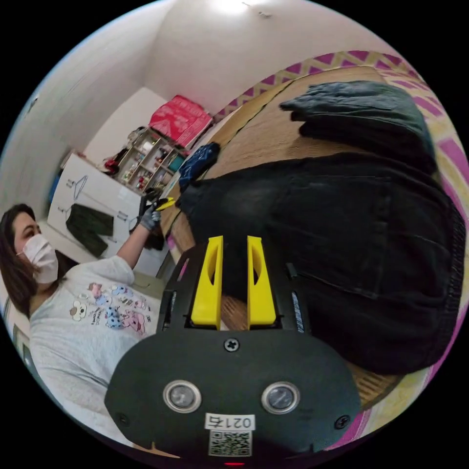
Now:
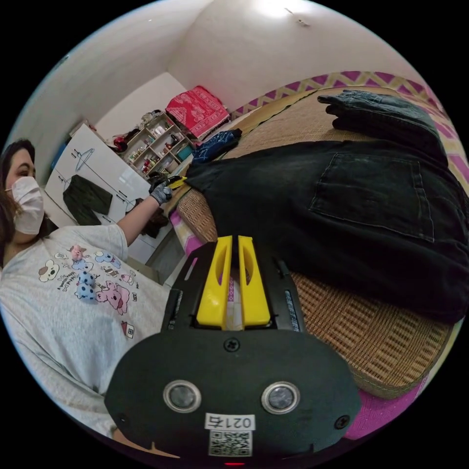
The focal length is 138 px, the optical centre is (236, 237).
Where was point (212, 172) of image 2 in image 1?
[196, 195]
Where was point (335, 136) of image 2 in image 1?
[299, 149]
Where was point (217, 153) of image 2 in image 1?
[200, 171]
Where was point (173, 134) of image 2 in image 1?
[161, 147]
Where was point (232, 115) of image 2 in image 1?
[215, 118]
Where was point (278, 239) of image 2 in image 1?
[236, 273]
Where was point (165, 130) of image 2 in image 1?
[152, 145]
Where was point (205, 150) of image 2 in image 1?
[189, 169]
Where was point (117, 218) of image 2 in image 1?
[122, 239]
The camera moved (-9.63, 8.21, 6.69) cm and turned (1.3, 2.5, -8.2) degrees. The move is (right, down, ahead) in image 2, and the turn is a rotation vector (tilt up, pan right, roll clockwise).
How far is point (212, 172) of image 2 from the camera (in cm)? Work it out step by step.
Same point in image 1: (196, 195)
Lens distortion: too large to triangulate
Estimated depth ≈ 65.4 cm
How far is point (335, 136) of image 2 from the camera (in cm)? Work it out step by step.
Same point in image 1: (299, 149)
Lens distortion: too large to triangulate
Estimated depth ≈ 30.0 cm
